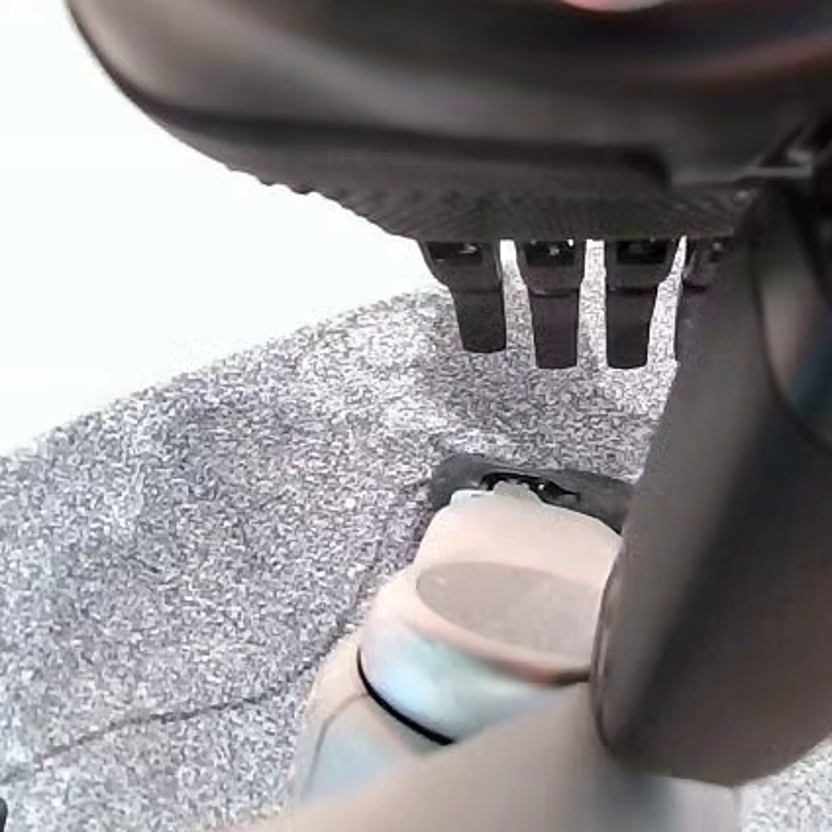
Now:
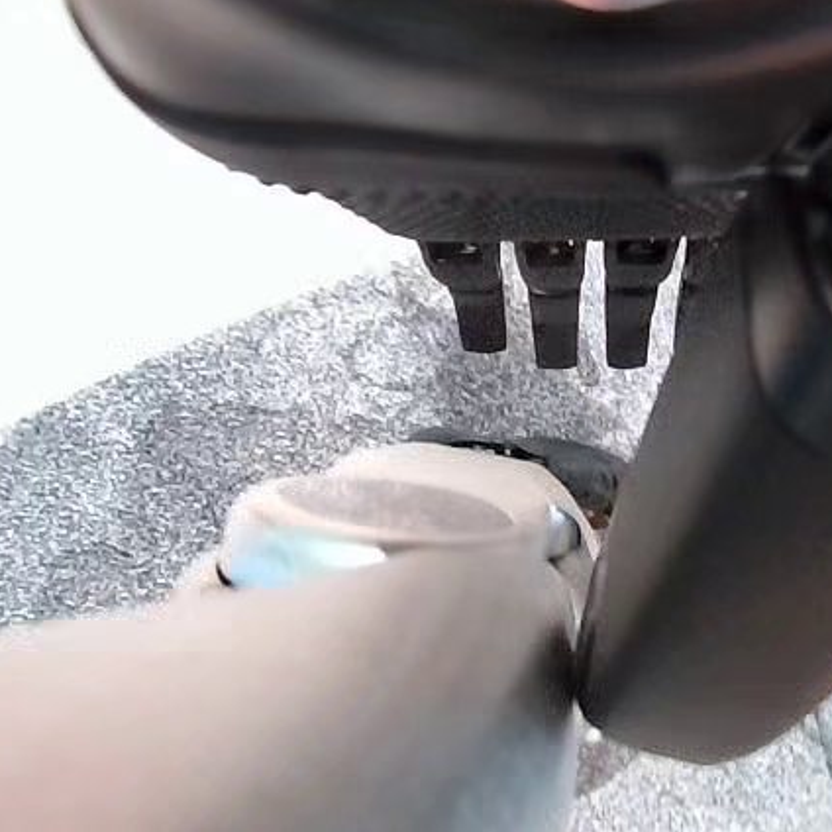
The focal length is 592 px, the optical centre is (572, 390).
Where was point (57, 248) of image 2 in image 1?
[102, 257]
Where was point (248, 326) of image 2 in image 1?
[287, 344]
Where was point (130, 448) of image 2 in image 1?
[164, 462]
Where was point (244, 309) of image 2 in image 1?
[281, 327]
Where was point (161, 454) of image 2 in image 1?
[194, 469]
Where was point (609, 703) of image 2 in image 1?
on the gripper
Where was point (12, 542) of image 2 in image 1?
[42, 552]
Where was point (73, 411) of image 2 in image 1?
[108, 422]
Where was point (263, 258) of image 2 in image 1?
[306, 276]
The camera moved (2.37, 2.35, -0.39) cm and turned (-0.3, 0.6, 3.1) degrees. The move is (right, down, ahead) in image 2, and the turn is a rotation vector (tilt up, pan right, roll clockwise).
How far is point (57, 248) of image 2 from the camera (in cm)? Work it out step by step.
Match in image 1: (102, 257)
Lens distortion: small
Without the rotation = (102, 257) rotated by (0.3, -0.6, -3.1) degrees = (85, 279)
Disparity in y = 279 - 248 = 31 px
Pixels from centre = 279 - 390 = -111 px
Depth = (focal length · move down - pixels from centre · move ahead) / disparity = (592 · 2.35 - (-111) · (-0.39)) / 31 = (1391.2 - 43.29) / 31 = 1347.91 / 31 = 43.5 cm
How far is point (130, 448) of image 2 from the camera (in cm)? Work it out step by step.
Match in image 1: (164, 462)
Lens distortion: small
Without the rotation = (164, 462) rotated by (0.3, -0.6, -3.1) degrees = (160, 482)
Disparity in y = 482 - 448 = 34 px
Pixels from centre = 482 - 390 = 92 px
Depth = (focal length · move down - pixels from centre · move ahead) / disparity = (592 · 2.35 - 92 · (-0.39)) / 34 = (1391.2 - (-35.88)) / 34 = 1427.08 / 34 = 42.0 cm
